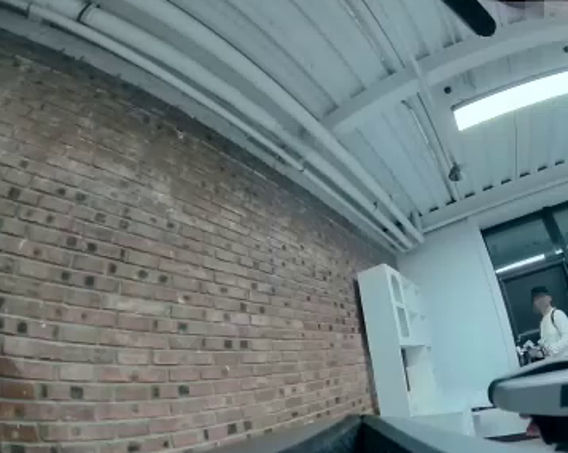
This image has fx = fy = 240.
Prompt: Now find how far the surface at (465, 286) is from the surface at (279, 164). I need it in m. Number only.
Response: 2.296

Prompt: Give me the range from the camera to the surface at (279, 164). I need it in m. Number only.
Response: 1.896

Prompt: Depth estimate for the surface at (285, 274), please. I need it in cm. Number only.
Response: 141.4

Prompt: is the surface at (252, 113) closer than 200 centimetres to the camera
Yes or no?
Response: yes

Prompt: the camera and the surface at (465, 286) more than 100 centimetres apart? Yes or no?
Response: yes

